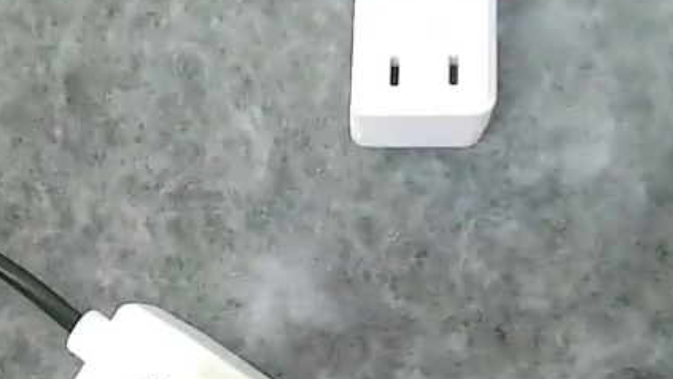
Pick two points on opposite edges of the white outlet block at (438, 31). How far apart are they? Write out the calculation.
Physical size: about 2.9 cm
Edge pixels: (354, 31), (497, 31)
Apparent size = 497 - 354 = 143 px
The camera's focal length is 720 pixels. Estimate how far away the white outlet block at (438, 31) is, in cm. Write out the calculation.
Distance = focal length * physical size / apparent size = 720 * 2.9 / 143 = 14.6 cm
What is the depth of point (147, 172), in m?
0.183
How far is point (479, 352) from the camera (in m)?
0.164
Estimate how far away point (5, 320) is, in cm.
18.8
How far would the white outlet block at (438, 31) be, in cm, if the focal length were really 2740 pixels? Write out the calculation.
Distance = focal length * physical size / apparent size = 2740 * 2.9 / 143 = 55.6 cm
